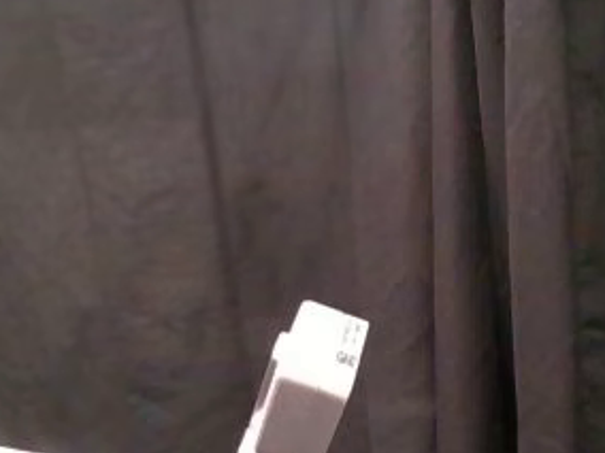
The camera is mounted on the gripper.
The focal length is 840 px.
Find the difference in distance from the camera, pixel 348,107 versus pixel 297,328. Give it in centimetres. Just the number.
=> 87.6
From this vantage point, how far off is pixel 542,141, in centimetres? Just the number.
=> 83.5
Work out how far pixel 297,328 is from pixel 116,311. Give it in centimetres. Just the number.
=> 97.2
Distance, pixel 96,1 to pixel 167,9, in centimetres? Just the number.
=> 9.3
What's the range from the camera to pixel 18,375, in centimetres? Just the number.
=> 123.3
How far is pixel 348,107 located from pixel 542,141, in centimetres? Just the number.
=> 36.3
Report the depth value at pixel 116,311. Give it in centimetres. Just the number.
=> 120.1
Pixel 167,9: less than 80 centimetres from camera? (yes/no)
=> no
